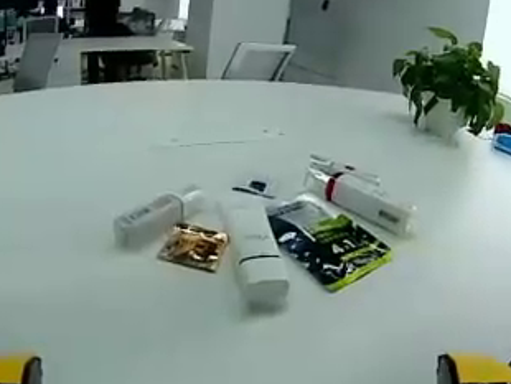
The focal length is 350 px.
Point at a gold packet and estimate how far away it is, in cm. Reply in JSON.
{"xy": [193, 246], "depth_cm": 37.2}
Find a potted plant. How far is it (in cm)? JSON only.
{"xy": [450, 88], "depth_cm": 83.6}
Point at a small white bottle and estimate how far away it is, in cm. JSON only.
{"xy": [145, 221], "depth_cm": 36.1}
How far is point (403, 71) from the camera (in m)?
0.998
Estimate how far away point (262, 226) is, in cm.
38.2
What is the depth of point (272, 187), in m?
0.515
